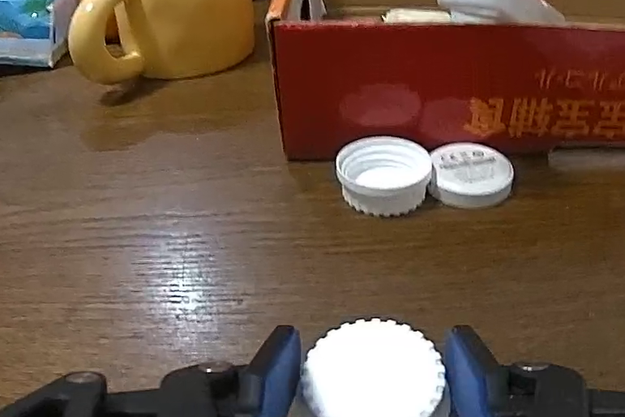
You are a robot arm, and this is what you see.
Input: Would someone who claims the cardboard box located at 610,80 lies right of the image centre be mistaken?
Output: no
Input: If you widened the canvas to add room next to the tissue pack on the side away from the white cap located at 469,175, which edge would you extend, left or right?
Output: left
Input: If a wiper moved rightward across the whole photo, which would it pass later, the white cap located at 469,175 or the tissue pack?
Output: the white cap
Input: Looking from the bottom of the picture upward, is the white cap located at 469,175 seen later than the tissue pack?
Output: no
